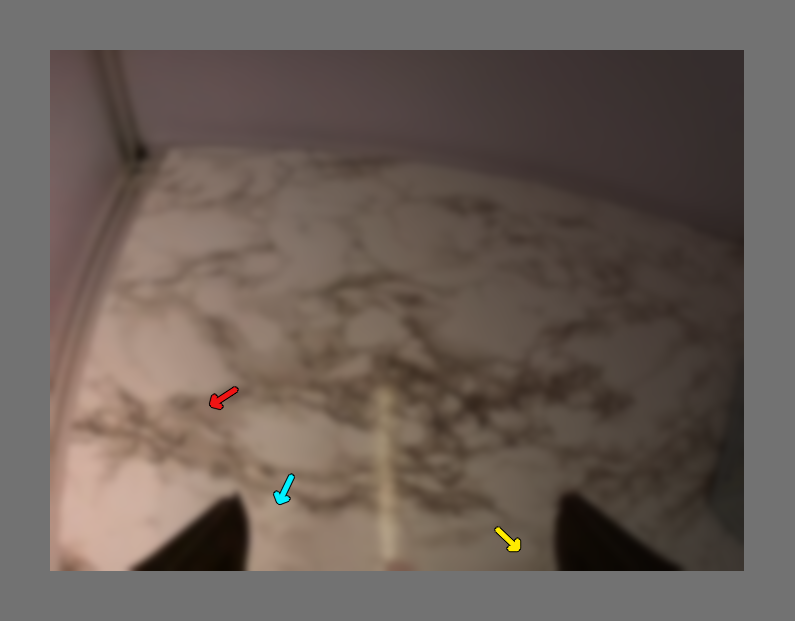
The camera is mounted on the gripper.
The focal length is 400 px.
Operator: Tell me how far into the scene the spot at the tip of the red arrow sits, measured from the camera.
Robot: 28.8 centimeters, roughly.
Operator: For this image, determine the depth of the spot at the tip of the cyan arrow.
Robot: About 26.3 centimeters.
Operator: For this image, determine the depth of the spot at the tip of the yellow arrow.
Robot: About 27.5 centimeters from the camera.
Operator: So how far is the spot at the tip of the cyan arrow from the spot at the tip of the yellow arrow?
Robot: They're about 19.5 centimeters apart.
